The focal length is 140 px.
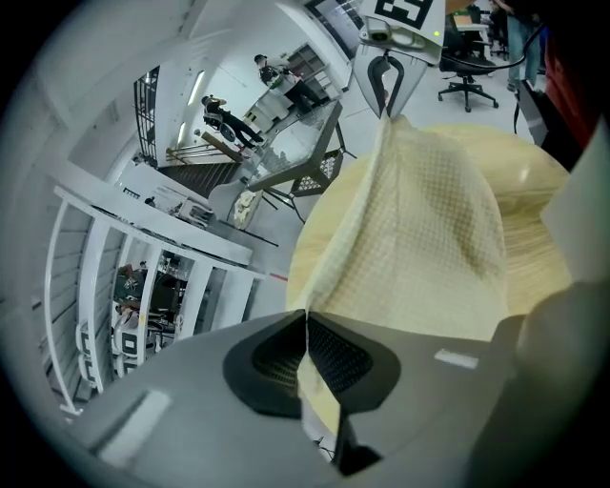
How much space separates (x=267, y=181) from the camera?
0.776 m

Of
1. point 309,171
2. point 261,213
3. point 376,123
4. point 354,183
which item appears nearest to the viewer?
point 354,183

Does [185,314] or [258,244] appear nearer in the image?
[185,314]

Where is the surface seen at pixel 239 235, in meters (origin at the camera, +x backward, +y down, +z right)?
(-2.288, -0.066, -1.068)

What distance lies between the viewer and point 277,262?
1.471 metres

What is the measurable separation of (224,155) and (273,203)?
2584 millimetres

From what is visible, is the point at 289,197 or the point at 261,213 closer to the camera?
the point at 289,197

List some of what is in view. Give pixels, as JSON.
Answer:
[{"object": "cream pants", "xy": [429, 218]}]

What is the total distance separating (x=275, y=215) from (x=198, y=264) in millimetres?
1064

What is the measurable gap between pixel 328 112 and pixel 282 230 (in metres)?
1.211

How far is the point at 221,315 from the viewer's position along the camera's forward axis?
1473 millimetres

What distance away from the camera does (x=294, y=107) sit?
2.635 metres

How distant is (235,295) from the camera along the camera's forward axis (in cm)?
143.5

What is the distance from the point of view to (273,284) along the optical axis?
4.575ft

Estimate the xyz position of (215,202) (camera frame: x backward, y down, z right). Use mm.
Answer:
(-1340, -390, -914)

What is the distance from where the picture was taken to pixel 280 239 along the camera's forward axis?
1581 mm

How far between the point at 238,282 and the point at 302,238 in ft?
4.791

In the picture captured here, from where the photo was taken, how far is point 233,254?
168.6 centimetres
